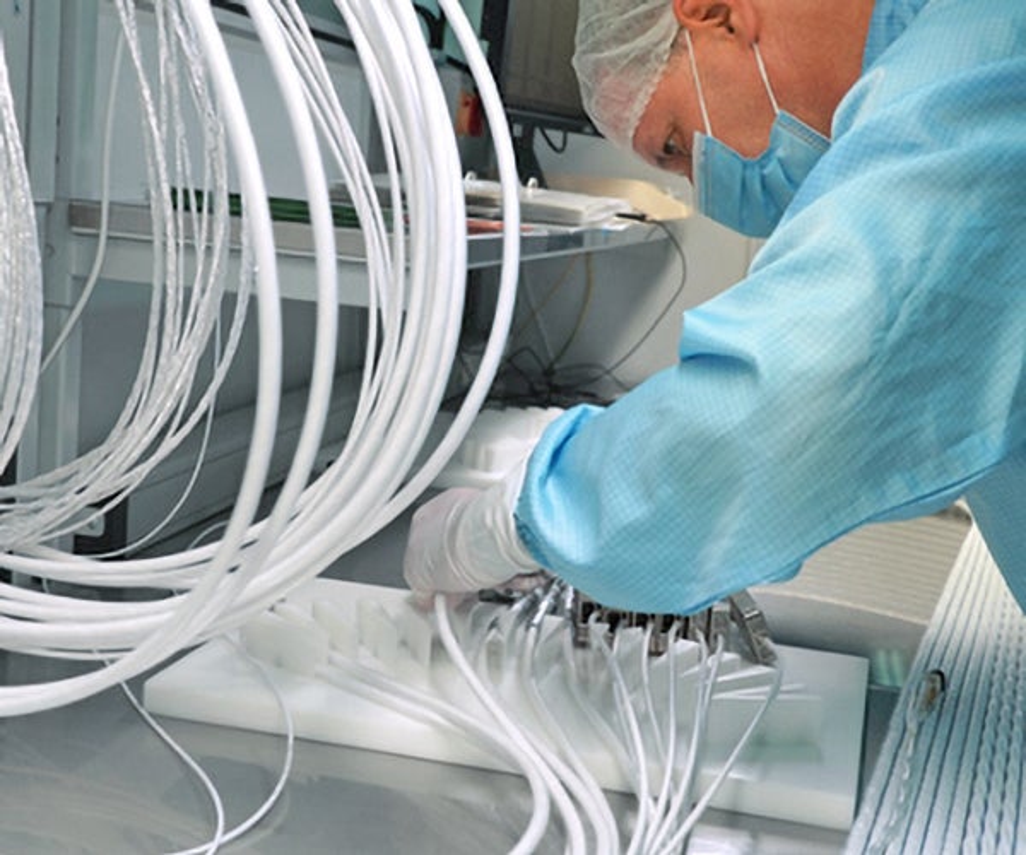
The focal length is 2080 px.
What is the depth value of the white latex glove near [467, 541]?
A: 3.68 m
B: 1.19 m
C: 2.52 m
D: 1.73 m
D
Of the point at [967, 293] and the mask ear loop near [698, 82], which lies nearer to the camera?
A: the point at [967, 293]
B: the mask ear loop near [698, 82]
A
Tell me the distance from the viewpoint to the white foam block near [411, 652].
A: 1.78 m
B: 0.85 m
A
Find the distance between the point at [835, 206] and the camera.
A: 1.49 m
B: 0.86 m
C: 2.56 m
A
